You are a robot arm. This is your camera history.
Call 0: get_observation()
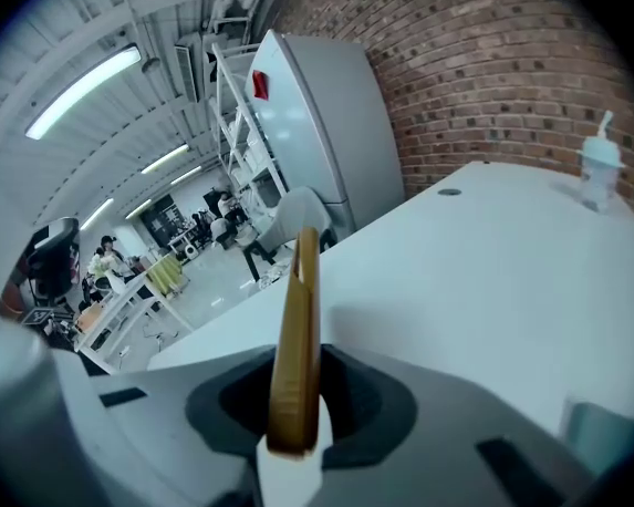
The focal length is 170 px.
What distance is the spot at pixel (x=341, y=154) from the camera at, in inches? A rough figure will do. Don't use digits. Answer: Twenty-eight inches.
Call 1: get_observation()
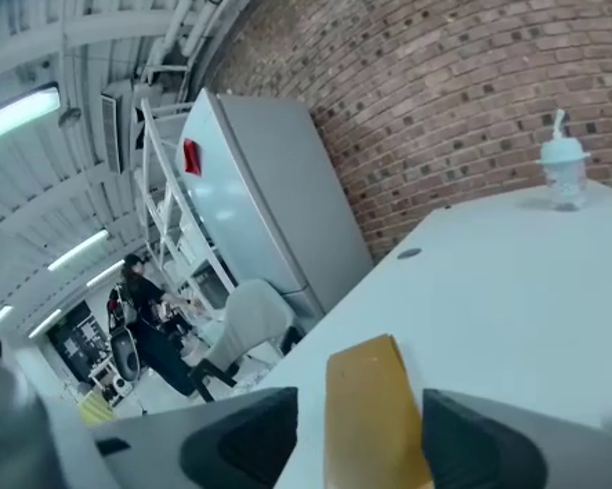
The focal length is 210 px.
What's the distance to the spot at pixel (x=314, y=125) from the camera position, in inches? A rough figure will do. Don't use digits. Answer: Forty-four inches.
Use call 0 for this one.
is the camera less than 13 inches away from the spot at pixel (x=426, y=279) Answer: Yes.
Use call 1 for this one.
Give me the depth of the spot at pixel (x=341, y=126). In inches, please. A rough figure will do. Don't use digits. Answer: Forty-three inches.
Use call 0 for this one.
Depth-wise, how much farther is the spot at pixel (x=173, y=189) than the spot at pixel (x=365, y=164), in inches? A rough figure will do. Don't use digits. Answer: One hundred nineteen inches.
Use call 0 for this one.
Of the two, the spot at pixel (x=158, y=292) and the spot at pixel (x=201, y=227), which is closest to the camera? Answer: The spot at pixel (x=158, y=292).
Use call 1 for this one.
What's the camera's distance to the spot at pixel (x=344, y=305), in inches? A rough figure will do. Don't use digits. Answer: Fourteen inches.
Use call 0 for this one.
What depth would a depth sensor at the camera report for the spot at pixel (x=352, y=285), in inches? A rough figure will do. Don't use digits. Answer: Nine inches.
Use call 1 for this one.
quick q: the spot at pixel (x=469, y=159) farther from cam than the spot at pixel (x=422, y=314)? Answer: Yes.
